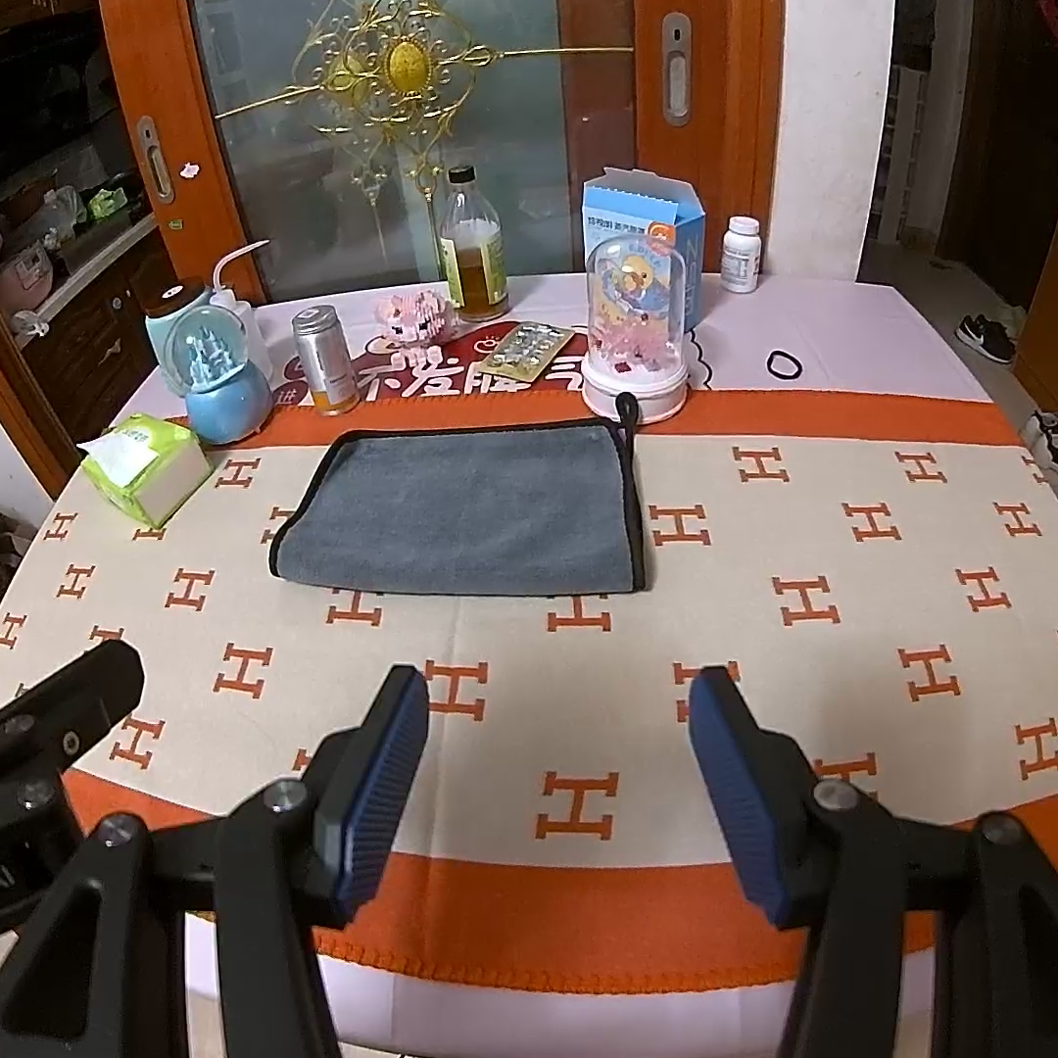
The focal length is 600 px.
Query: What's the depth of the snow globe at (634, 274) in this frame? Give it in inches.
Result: 19
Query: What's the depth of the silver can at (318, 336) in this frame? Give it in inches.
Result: 22
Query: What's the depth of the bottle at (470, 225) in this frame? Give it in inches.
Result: 25
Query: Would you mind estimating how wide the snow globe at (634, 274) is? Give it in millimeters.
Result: 88
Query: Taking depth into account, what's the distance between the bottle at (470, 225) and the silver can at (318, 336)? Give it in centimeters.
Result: 23
